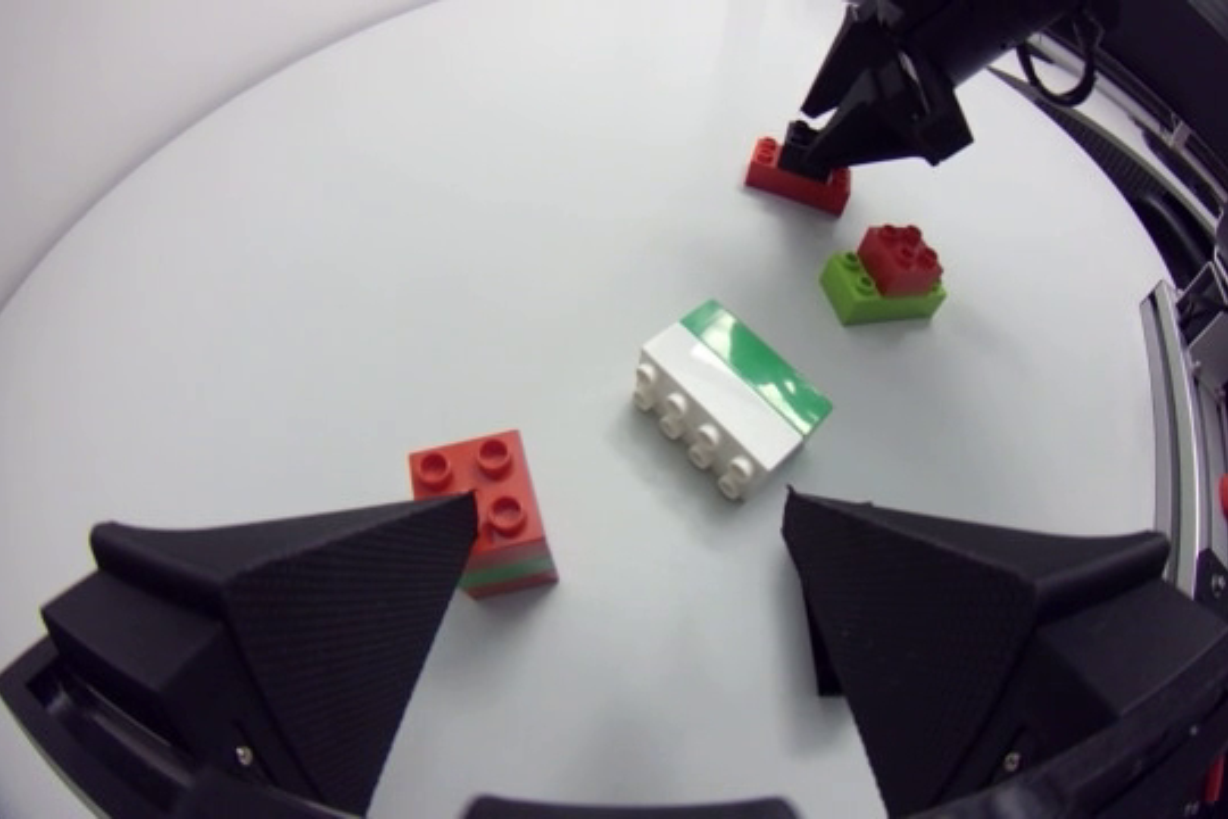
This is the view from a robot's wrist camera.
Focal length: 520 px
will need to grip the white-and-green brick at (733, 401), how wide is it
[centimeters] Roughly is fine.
6
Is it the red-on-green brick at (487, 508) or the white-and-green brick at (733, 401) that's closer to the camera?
red-on-green brick
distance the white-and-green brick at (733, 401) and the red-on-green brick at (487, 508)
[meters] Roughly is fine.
0.09
